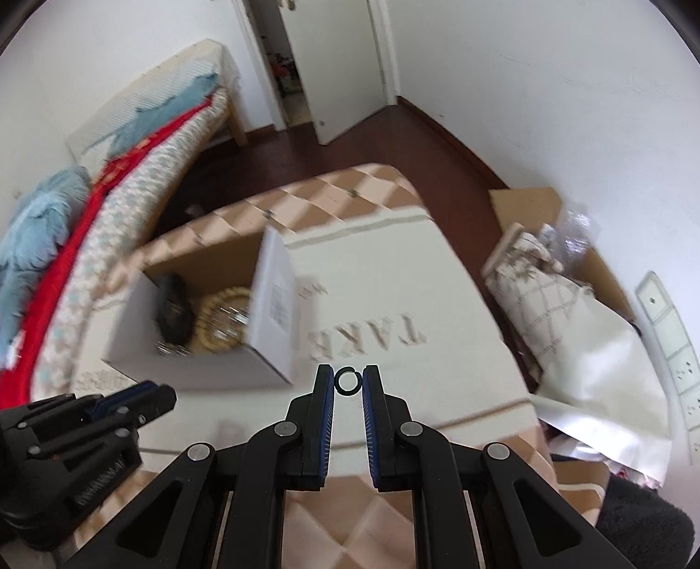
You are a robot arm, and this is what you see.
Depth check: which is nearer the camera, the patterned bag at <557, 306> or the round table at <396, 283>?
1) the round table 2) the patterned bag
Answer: 1
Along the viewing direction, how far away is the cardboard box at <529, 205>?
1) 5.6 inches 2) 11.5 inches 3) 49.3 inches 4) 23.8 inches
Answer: 4
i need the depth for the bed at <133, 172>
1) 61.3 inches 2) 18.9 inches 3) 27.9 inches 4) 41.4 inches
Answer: 3
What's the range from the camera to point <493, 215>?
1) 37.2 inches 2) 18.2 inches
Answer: 1
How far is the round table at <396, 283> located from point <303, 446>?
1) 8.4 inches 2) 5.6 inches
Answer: 1
